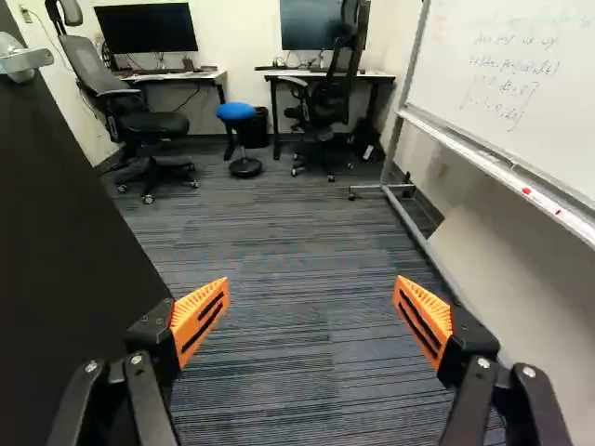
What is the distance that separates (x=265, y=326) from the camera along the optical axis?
0.99 metres

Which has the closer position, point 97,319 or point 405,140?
point 97,319

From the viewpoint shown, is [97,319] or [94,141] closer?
[97,319]

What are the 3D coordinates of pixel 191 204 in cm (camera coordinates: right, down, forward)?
(-89.4, -22.1, 173.4)

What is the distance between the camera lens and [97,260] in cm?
53.2

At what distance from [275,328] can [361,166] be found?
6.205ft

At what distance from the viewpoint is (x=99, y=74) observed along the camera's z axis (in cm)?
147.6

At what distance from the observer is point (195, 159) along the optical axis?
241.5 centimetres

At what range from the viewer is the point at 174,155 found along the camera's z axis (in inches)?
97.25

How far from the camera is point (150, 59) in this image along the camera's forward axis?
7.178 feet

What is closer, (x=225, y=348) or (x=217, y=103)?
(x=225, y=348)

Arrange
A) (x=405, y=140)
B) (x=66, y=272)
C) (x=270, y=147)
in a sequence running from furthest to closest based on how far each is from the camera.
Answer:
(x=270, y=147) > (x=405, y=140) > (x=66, y=272)

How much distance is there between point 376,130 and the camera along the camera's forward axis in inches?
92.39

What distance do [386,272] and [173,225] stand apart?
56.68 inches

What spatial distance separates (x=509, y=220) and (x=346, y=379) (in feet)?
3.03

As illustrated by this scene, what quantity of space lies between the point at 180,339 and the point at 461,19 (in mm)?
1448

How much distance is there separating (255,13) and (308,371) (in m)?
2.94

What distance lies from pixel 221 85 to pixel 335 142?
4.553ft

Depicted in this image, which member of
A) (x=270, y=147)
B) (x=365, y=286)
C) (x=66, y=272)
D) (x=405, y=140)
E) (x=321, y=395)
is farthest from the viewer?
(x=270, y=147)

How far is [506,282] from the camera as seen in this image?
89.5cm

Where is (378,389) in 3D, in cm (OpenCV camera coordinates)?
(27.2, 58.5, 81.2)

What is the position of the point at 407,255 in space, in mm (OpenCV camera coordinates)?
(620, 140, 1337)

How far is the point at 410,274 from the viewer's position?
1.23 metres
